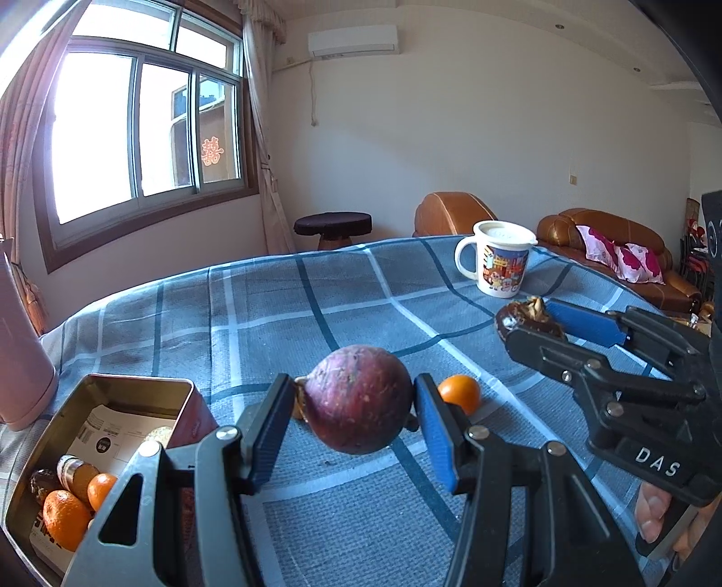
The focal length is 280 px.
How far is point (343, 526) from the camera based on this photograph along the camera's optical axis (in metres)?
0.12

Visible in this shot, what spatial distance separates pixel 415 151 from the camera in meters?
2.06

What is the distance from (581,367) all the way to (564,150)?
2.99 meters

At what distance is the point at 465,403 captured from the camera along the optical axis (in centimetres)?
17.9

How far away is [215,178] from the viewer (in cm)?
172.0

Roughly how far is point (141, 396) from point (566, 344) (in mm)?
299

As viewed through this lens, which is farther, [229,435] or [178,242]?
[178,242]

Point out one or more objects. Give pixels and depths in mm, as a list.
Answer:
- orange (459, 393): 183 mm
- round purple-red fruit (359, 404): 101 mm
- open metal tin (131, 389): 176 mm

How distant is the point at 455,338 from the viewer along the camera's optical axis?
0.28 metres

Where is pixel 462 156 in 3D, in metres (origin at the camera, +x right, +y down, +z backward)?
(0.958, -1.332, -2.009)

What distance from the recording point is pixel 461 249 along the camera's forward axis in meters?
0.39

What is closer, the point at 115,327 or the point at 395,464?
the point at 395,464

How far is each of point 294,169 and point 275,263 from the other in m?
2.29

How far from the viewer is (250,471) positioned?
0.07 meters

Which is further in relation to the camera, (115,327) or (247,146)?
(247,146)

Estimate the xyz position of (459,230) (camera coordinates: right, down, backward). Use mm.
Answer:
(493, -364, -1180)

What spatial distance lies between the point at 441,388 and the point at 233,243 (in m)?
1.97

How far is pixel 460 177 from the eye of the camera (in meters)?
2.10
